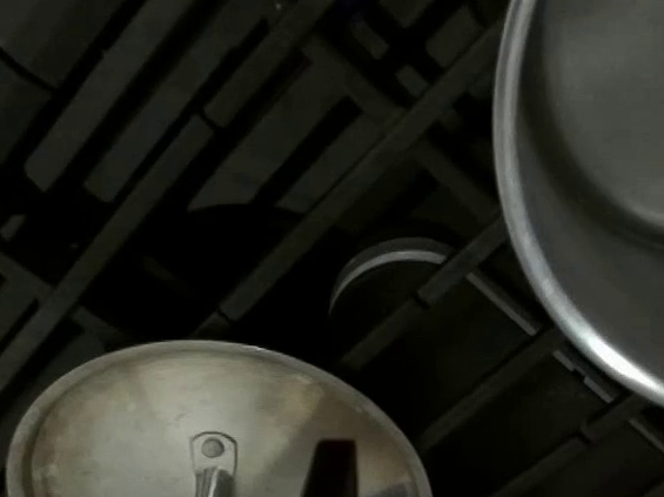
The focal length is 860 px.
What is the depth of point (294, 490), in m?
0.389
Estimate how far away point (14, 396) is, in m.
0.407
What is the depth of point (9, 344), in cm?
36.2
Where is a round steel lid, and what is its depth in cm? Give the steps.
Pixel: (119, 430)
Edge pixels: (8, 452), (425, 475)
Span in the image = √((425 − 8)² + (475 − 452)²) = 418 px
Real span ≈ 17.8 cm
Depth = focal length × real span / span in the image = 860 × 17.8 / 418 = 36.6 cm
